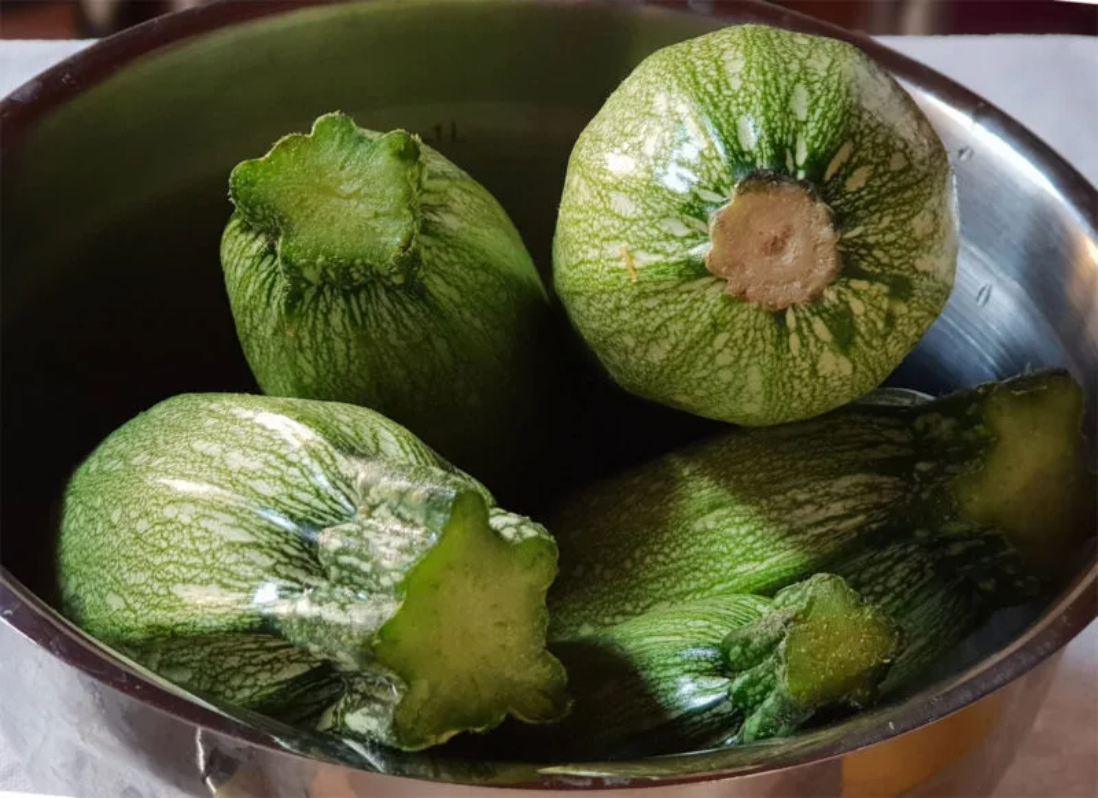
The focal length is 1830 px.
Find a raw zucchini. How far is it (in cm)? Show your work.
Position in the image: (310, 568)
Edges: (67, 490), (557, 662)
Span in pixels = √((557 − 67)² + (662 − 490)²) = 519 px
True span ≈ 7.9 cm
Depth = focal length × true span / span in pixels = 1830 × 7.9 / 519 = 27.9 cm
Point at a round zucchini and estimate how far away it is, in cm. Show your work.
Position in the image: (756, 228)
Edges: (578, 329), (929, 126)
Span in pixels = √((929 − 578)² + (329 − 126)²) = 405 px
True span ≈ 6.4 cm
Depth = focal length × true span / span in pixels = 1830 × 6.4 / 405 = 28.9 cm
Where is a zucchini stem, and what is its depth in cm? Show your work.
Position in the image: (773, 244)
Edges: (728, 203), (824, 288)
Span in pixels = √((824 − 728)² + (288 − 203)²) = 128 px
True span ≈ 2.0 cm
Depth = focal length × true span / span in pixels = 1830 × 2.0 / 128 = 28.6 cm
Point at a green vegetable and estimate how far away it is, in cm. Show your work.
Position in the image: (825, 498)
Edges: (562, 560), (1080, 440)
Span in pixels = √((1080 − 562)² + (560 − 440)²) = 532 px
True span ≈ 9.3 cm
Depth = focal length × true span / span in pixels = 1830 × 9.3 / 532 = 32.0 cm
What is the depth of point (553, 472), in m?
0.361
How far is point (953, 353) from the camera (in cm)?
36.2
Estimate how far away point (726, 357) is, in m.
0.293
